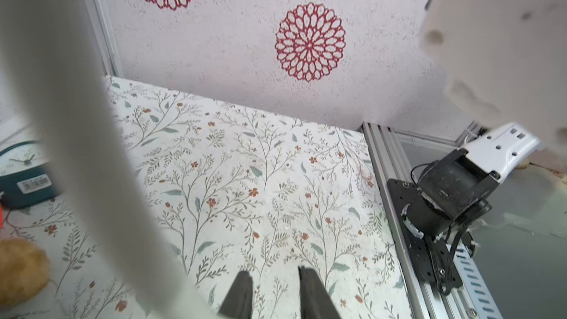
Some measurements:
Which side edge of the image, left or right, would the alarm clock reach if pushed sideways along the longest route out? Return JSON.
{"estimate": "right"}
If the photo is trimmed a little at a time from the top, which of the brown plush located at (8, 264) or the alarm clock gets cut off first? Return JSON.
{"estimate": "the alarm clock"}
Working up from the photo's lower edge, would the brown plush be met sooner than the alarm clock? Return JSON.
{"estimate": "yes"}
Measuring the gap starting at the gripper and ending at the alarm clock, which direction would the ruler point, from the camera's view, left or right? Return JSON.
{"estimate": "left"}
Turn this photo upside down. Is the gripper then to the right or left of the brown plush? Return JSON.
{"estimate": "left"}
